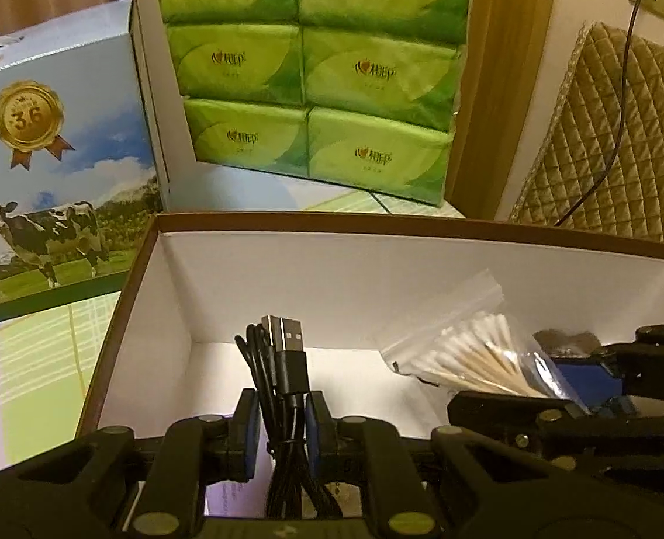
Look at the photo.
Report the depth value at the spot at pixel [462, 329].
17 centimeters or so.
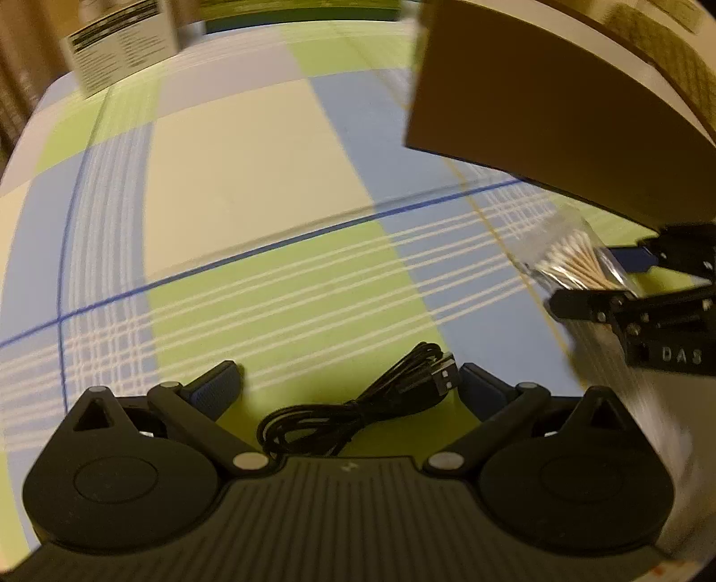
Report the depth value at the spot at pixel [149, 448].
6 centimeters or so.
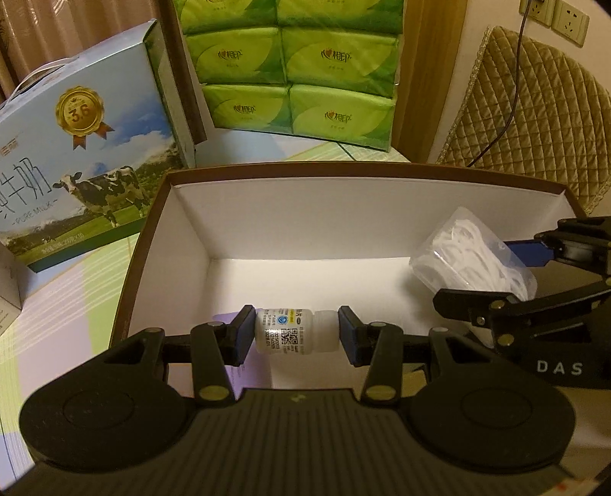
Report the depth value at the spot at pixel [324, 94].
31 centimeters or so.
